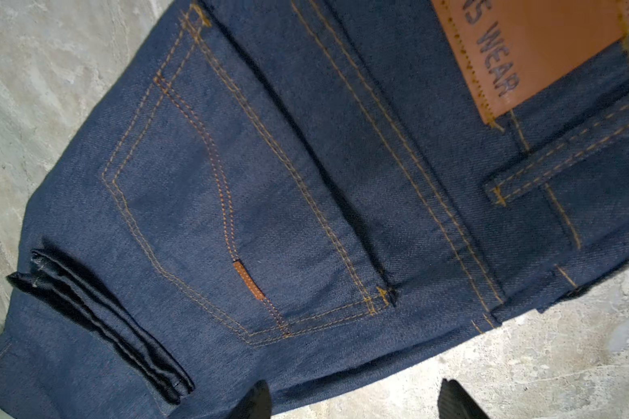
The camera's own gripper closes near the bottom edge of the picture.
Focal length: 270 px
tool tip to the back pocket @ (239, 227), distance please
116 mm
